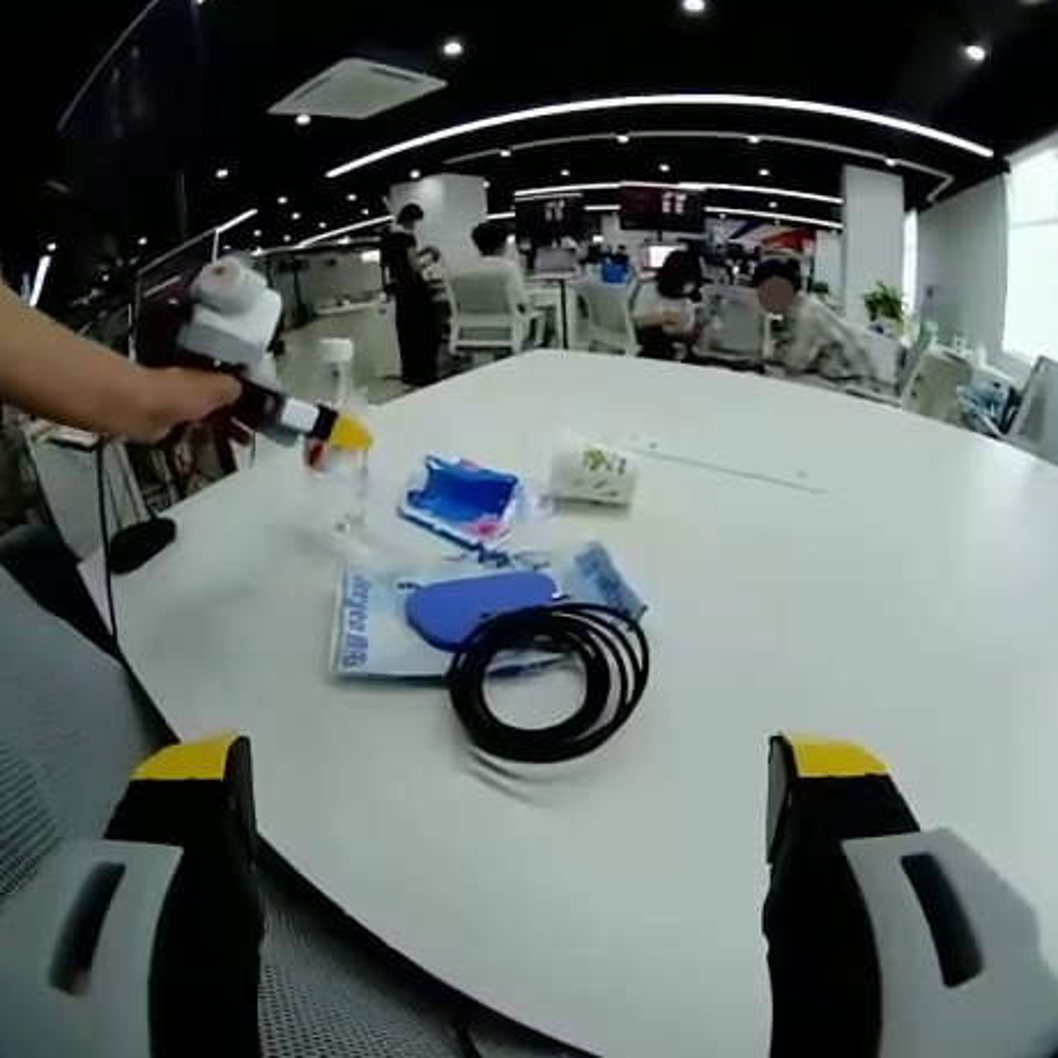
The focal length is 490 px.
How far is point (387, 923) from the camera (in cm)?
16.4
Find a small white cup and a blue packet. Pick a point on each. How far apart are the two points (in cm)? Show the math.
Small white cup: pixel (592, 470), depth ≈ 46.2 cm
Blue packet: pixel (463, 495), depth ≈ 47.6 cm
Difference across the image ≈ 12.7 cm
Depth difference = 47.6 - 46.2 = 1.4 cm
Straight-line distance = √(difference across the image² + depth difference²) = √(12.7² + 1.4²) = 12.8 cm
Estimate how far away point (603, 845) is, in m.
0.197
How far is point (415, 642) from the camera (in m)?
0.326
